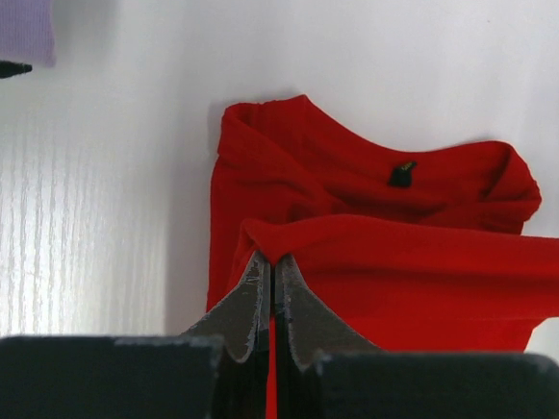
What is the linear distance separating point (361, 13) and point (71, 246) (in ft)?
0.680

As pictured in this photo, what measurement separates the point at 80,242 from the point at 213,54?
0.119 m

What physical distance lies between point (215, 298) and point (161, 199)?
0.063 metres

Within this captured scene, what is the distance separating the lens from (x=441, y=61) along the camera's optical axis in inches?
10.62

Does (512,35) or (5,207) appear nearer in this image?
(5,207)

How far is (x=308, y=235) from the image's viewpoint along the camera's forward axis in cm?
15.2

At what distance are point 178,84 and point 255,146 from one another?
51 mm

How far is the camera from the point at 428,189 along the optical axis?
0.898ft

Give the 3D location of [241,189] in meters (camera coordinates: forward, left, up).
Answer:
(0.221, 0.020, 0.010)

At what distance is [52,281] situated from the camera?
20.6 cm

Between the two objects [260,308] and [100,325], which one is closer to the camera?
[260,308]

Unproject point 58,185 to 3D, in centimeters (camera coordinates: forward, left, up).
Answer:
(20.2, 10.8, 1.2)

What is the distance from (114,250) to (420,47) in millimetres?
220

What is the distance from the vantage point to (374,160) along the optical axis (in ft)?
0.839

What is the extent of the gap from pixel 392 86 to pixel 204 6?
0.121 m

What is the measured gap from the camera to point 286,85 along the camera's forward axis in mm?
235

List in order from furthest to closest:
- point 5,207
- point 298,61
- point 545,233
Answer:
point 545,233, point 298,61, point 5,207

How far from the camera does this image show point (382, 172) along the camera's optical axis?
0.259m

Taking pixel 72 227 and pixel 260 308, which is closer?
pixel 260 308

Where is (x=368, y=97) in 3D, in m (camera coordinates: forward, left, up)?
(0.254, -0.054, 0.068)

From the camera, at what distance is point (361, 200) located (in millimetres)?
254

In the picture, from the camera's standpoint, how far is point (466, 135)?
28.4 centimetres

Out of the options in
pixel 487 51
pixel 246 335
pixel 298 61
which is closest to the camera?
pixel 246 335
